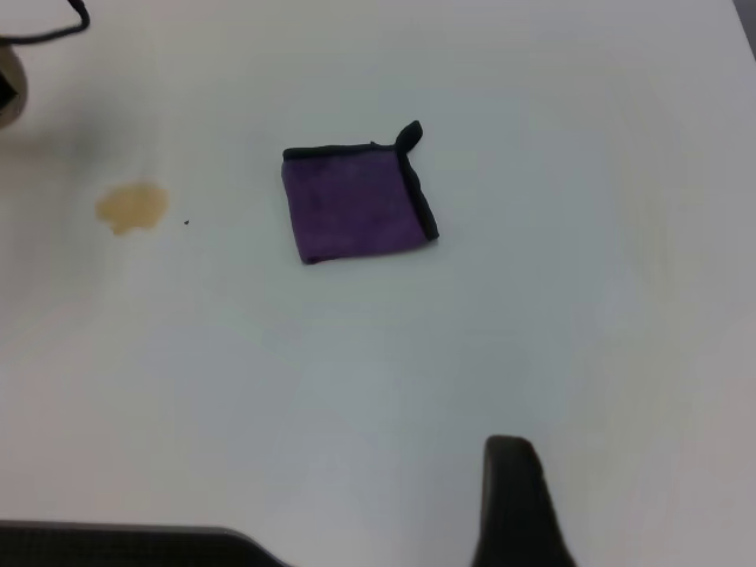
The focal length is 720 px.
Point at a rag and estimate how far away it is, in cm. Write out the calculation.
Position in the image: (353, 208)
Opposite edges: (289, 211), (419, 184)
Apparent span = sqrt((419 - 289)**2 + (211 - 184)**2) = 133 px
True span ~ 11.0 cm
Distance from the camera = focal length * true span / apparent span = 720 * 11.0 / 133 = 59.5 cm
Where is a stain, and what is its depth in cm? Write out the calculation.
Position in the image: (130, 208)
Opposite edges: (97, 216), (168, 198)
Apparent span = sqrt((168 - 97)**2 + (216 - 198)**2) = 73 px
True span ~ 5.8 cm
Distance from the camera = focal length * true span / apparent span = 720 * 5.8 / 73 = 57.2 cm
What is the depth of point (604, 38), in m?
0.706
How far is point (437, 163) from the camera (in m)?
0.621
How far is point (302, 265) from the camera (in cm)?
56.5
